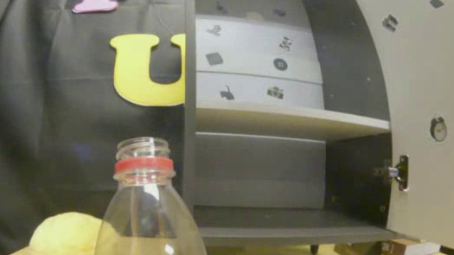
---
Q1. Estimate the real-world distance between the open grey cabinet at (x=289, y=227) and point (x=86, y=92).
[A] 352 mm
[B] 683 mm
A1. B

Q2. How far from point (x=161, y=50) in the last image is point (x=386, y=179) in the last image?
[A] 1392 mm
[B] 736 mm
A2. B

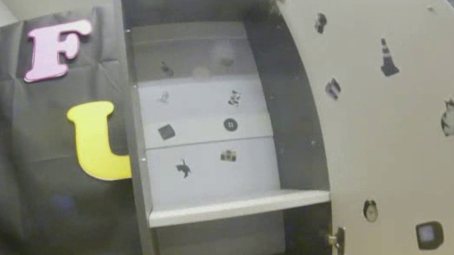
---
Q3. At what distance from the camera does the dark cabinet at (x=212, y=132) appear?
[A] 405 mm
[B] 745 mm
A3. B

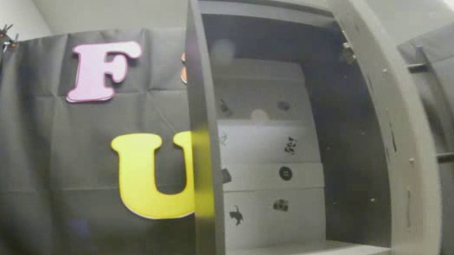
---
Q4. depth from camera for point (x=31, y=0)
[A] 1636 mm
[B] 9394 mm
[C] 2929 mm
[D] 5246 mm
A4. A

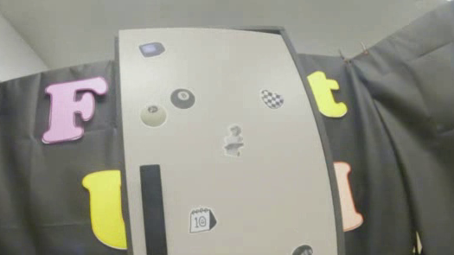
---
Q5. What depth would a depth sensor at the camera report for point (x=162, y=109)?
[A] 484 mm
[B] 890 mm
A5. A

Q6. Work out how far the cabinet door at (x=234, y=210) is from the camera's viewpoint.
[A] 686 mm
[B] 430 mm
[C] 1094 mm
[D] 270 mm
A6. B

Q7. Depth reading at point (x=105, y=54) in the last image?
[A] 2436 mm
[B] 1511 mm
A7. A

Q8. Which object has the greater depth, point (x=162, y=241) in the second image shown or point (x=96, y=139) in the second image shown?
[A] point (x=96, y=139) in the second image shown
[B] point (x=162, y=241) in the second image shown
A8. A

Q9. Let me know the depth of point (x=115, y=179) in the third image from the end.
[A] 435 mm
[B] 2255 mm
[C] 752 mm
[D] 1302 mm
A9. C

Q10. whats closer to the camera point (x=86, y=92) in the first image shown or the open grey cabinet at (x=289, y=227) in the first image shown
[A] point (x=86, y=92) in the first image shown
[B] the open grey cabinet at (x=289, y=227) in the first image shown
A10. B

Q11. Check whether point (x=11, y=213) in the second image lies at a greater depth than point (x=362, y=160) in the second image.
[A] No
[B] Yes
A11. B

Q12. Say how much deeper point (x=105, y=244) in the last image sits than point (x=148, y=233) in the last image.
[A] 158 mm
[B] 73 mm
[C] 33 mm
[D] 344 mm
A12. D

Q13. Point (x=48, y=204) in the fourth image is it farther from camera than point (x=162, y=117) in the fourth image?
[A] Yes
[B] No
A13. A

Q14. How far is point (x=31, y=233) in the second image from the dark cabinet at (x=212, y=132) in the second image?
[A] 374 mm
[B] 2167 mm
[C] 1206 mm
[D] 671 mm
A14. D

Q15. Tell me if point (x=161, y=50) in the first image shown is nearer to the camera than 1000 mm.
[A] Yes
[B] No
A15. A

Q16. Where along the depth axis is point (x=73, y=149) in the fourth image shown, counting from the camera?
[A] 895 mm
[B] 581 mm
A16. A

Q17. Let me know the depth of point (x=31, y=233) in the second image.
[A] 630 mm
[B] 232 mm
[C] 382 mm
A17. A

